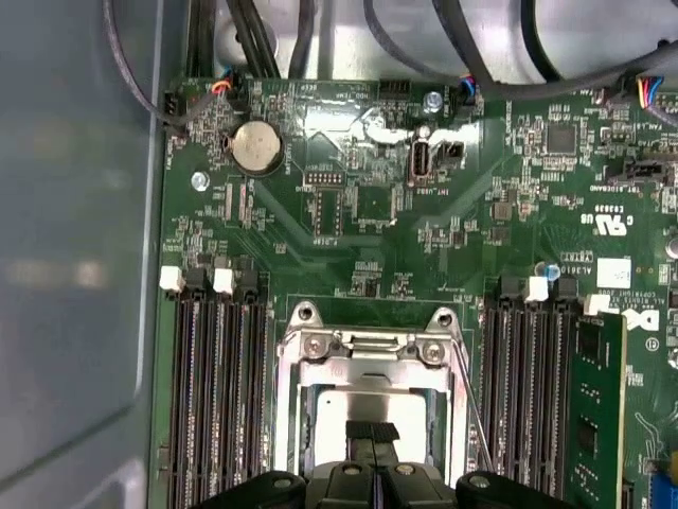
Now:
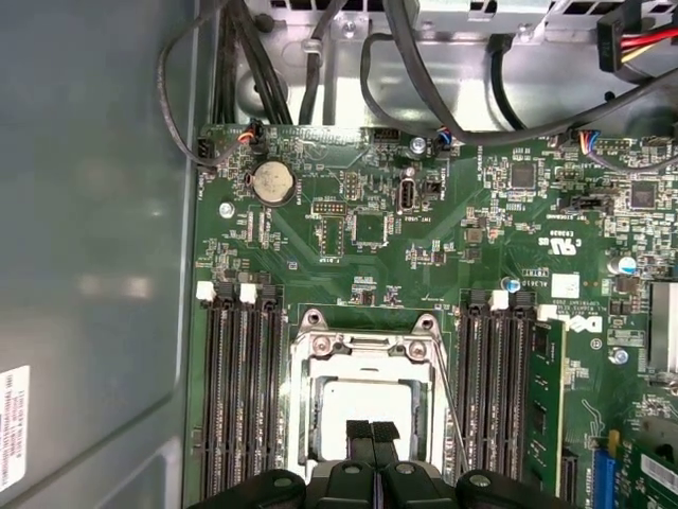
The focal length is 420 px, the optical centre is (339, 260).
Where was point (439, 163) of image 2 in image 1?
[458, 124]
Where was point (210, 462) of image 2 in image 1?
[179, 489]
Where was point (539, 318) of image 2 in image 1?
[587, 312]
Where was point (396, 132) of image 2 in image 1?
[407, 85]
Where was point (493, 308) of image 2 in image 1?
[528, 299]
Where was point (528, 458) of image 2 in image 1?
[571, 486]
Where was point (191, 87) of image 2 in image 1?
[156, 30]
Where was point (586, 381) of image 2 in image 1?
[640, 390]
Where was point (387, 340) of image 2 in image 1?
[396, 340]
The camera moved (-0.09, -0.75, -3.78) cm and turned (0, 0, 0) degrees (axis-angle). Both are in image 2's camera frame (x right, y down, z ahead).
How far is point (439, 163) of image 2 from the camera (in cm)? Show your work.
Match in image 1: (458, 124)
Lens distortion: small
Without the rotation = (458, 124) rotated by (0, 0, 0) degrees = (458, 124)
Disparity in y = 124 - 163 = -39 px
Pixels from centre = 124 - 260 = -136 px
Depth = (focal length · move down - pixels from centre · move ahead) / disparity = (420 · (-0.75) - (-136) · (-3.78)) / (-39) = (-315 - 514.08) / (-39) = -829.08 / (-39) = 21.3 cm
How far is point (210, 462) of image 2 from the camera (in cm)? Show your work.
Match in image 1: (179, 489)
Lens distortion: small
Without the rotation = (179, 489) rotated by (0, 0, 0) degrees = (179, 489)
Disparity in x = 179 - 210 = -31 px
Pixels from centre = 179 - 339 = -160 px
Depth = (focal length · move right - pixels from centre · move ahead) / disparity = (420 · (-0.09) - (-160) · (-3.78)) / (-31) = (-37.8 - 604.8) / (-31) = -642.6 / (-31) = 20.7 cm
